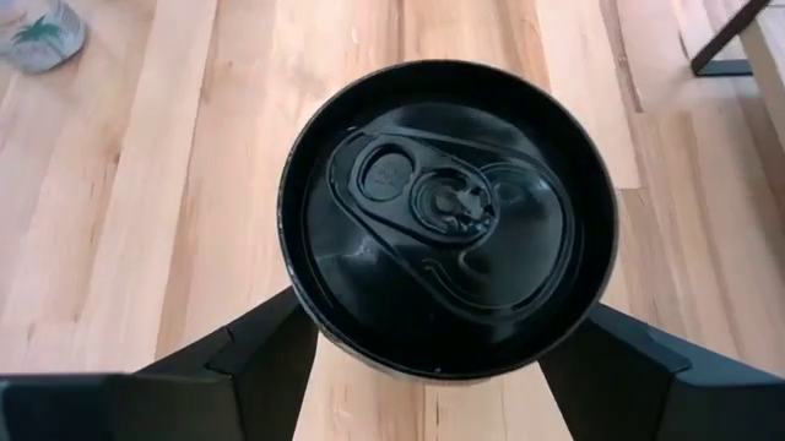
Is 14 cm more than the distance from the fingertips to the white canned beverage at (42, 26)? no
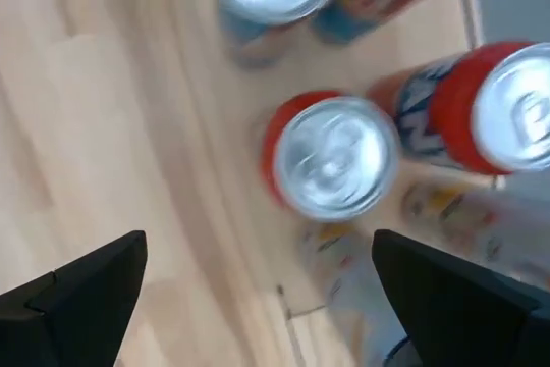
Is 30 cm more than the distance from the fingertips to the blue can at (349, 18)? yes
